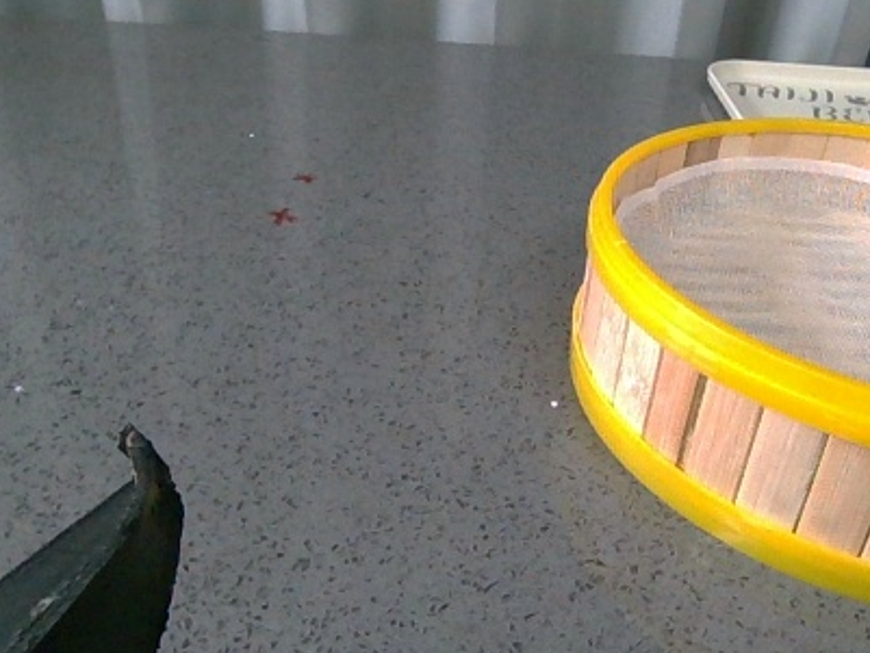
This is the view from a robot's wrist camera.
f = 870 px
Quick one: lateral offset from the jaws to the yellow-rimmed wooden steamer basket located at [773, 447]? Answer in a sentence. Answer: Seen from the wrist camera, the yellow-rimmed wooden steamer basket located at [773, 447] is offset from the fingertips by 7.7 cm to the right.
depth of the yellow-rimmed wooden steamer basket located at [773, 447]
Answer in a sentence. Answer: From the lens, the yellow-rimmed wooden steamer basket located at [773, 447] is about 23.5 cm away.
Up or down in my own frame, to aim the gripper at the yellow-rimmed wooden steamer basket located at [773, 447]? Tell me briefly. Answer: It's down.
